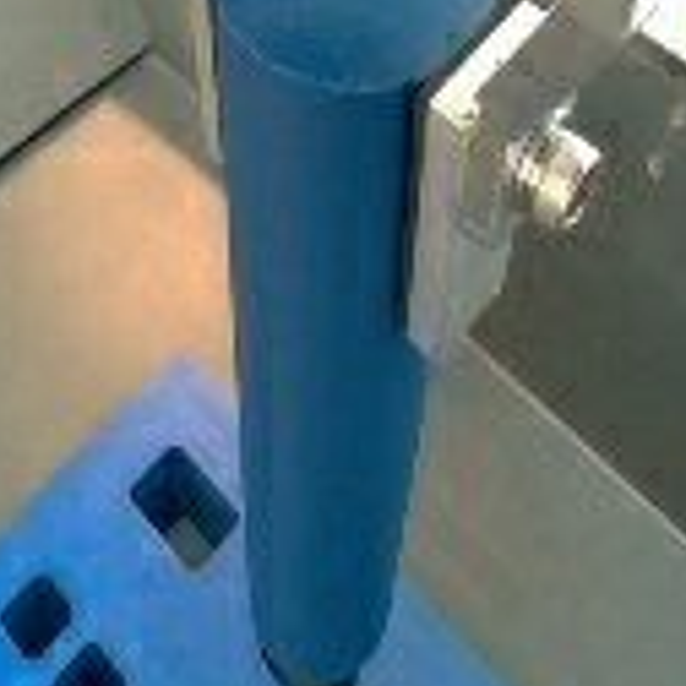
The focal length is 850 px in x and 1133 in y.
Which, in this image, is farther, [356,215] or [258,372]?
[258,372]

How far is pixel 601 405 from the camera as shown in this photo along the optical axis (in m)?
0.436

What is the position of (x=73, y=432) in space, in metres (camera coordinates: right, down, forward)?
(-0.139, 0.035, 0.432)

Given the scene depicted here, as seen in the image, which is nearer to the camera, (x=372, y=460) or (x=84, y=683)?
(x=372, y=460)

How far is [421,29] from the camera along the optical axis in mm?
115

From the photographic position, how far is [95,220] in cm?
49.9

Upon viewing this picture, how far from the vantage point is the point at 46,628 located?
1.177ft

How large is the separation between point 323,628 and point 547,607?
9.53 inches

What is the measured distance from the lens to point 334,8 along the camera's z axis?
117 millimetres

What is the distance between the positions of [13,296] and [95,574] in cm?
17.5

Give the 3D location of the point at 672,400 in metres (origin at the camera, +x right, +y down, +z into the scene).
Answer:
(0.154, 0.020, 0.404)

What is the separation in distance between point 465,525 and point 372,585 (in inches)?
9.54

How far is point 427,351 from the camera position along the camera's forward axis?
0.446ft

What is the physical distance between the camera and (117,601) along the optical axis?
0.340m

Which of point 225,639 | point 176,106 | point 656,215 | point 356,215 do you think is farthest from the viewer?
point 176,106

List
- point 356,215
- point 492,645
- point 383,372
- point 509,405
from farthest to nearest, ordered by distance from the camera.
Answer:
point 509,405, point 492,645, point 383,372, point 356,215

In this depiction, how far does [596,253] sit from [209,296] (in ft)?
0.687

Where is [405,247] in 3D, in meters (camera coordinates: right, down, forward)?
(0.009, -0.011, 0.129)

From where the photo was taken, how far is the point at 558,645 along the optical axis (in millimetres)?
401

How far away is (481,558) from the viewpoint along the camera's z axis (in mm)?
418

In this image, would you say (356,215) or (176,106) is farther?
(176,106)

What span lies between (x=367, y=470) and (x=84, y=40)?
0.450m

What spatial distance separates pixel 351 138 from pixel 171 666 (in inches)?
9.98
